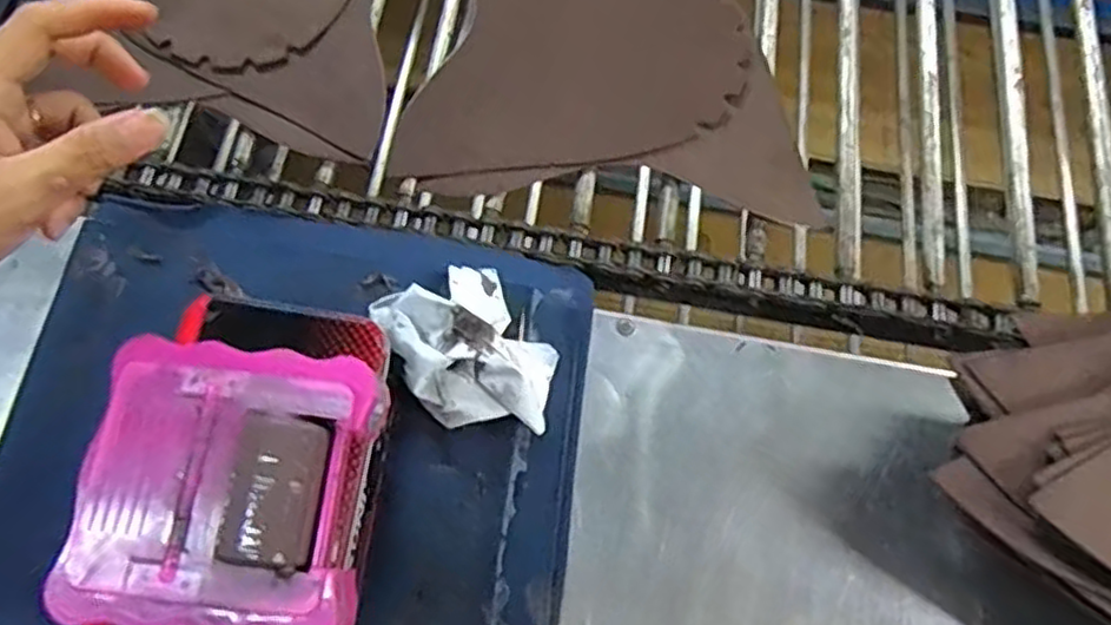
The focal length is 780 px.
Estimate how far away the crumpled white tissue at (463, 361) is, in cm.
43.2
